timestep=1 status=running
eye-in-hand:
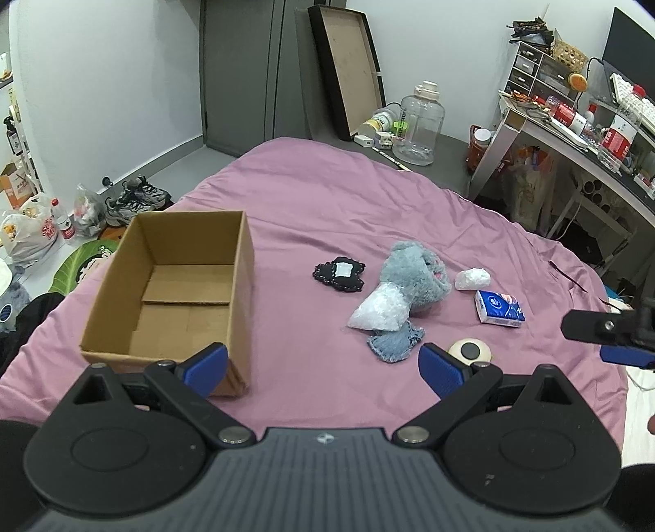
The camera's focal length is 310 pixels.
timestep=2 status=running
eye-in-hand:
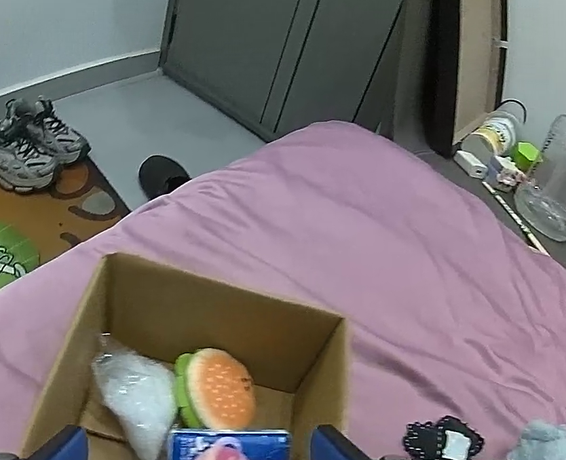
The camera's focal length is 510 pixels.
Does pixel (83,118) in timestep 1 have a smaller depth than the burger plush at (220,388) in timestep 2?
No

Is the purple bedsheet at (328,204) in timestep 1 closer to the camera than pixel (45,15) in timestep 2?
Yes

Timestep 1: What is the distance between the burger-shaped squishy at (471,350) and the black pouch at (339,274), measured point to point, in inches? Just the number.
7.7

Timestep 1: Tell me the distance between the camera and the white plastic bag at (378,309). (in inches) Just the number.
13.3

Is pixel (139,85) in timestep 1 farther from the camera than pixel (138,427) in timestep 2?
Yes

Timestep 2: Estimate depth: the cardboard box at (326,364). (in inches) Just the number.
11.8

